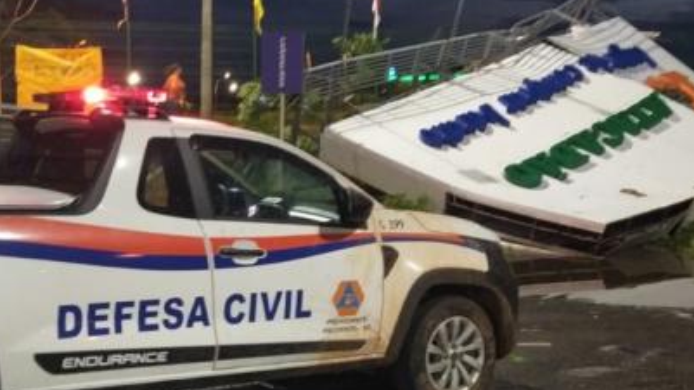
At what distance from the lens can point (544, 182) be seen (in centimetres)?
1499

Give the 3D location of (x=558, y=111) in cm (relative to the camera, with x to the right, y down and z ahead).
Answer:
(320, -126, 1715)

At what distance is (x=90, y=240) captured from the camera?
17.1ft

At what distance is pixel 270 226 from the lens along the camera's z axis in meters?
5.84

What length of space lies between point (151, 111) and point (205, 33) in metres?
16.7

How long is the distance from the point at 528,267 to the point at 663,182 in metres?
2.80

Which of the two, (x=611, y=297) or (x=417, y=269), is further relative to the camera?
(x=611, y=297)

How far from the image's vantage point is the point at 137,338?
534 cm

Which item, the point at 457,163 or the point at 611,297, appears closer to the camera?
the point at 611,297

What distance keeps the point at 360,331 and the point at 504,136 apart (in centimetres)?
1036

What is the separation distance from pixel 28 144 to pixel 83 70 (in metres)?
19.6

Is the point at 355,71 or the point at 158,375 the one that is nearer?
the point at 158,375

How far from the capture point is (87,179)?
560 cm

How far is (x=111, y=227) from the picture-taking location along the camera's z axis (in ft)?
17.3

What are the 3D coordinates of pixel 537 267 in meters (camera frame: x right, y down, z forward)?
(2.30, 0.88, 13.67)

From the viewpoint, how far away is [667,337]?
933 centimetres

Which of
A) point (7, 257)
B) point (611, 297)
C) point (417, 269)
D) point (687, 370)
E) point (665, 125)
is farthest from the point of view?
point (665, 125)

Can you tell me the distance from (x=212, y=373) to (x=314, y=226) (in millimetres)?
947

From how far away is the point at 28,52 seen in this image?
83.2 feet

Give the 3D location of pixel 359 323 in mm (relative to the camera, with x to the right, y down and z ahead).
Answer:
(67, 691, 6167)

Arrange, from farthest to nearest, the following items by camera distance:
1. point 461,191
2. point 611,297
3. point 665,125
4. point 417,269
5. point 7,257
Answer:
point 665,125
point 461,191
point 611,297
point 417,269
point 7,257

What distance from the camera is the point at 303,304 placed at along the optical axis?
5.93 m

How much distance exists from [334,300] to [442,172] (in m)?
8.62
